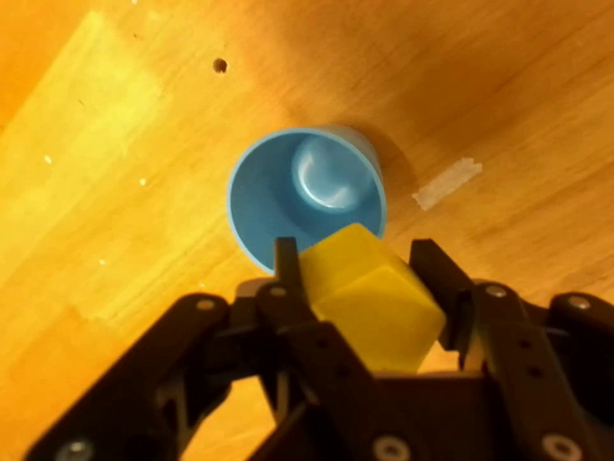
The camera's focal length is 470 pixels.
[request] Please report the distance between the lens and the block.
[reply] about 5.5 inches
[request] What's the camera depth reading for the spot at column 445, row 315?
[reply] about 5.5 inches
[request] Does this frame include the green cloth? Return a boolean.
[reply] false
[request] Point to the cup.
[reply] column 276, row 192
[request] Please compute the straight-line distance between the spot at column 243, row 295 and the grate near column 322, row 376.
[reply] grate not visible
